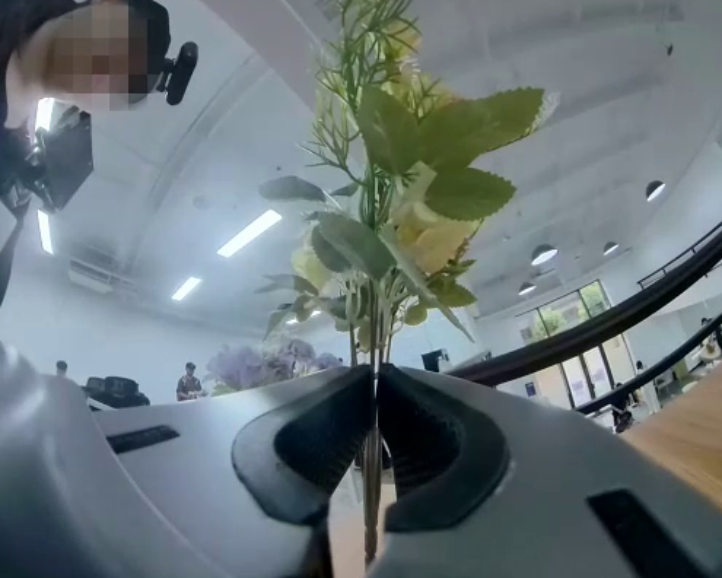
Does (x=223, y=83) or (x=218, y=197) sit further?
(x=218, y=197)

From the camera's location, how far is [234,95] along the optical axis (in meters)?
1.46

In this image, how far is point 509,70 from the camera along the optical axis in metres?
1.43

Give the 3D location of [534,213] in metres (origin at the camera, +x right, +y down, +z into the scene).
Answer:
(3.659, -1.481, 3.665)

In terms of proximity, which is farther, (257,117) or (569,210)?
(569,210)

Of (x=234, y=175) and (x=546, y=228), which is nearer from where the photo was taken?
(x=234, y=175)

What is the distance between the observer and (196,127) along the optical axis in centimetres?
163.4

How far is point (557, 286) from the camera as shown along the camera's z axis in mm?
5172

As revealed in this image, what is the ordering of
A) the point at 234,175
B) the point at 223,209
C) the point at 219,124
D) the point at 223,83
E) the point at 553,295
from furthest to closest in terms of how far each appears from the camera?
the point at 553,295
the point at 223,209
the point at 234,175
the point at 219,124
the point at 223,83

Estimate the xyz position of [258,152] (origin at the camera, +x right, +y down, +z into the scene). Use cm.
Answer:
(-126.2, -159.8, 221.5)

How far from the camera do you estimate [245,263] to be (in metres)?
4.11

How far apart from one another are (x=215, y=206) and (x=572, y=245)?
7958 millimetres

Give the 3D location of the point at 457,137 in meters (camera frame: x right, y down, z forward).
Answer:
(0.045, -0.070, 0.083)

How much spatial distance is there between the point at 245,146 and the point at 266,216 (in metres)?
0.90

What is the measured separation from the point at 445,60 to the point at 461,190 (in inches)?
106.99

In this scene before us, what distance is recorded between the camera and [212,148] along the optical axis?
6.386ft

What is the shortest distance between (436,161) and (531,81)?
345.3cm

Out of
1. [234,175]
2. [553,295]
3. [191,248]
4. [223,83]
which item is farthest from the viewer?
[553,295]

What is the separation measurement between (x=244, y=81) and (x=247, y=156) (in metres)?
0.97

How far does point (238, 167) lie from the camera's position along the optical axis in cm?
232.5

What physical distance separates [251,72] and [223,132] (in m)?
0.76

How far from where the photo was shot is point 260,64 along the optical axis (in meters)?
1.25

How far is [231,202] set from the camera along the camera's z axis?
2.84 meters
